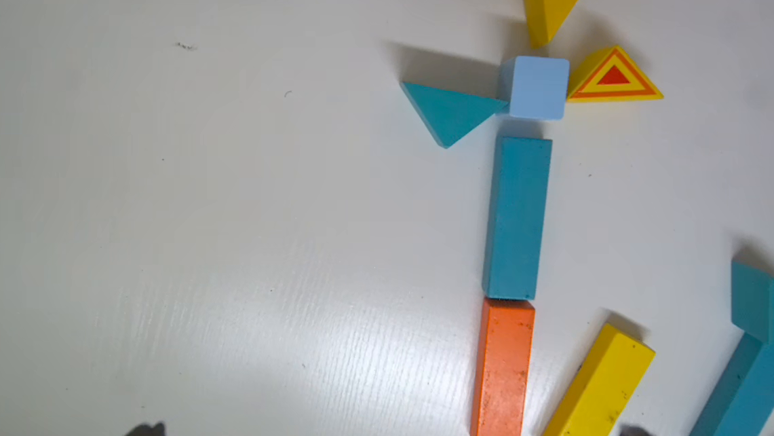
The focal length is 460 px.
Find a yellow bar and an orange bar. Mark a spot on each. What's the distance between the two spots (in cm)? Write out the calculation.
Yellow bar: pixel (615, 365), depth ~ 28.2 cm
Orange bar: pixel (507, 317), depth ~ 27.3 cm
Gap across the image ~ 7.6 cm
Depth gap = 28.2 - 27.3 = 0.9 cm
Straight-line distance = sqrt(gap across the image**2 + depth gap**2) = sqrt(7.6**2 + 0.9**2) = 7.7 cm
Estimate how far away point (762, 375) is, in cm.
28.8
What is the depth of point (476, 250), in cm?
28.2
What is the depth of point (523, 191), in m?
0.263
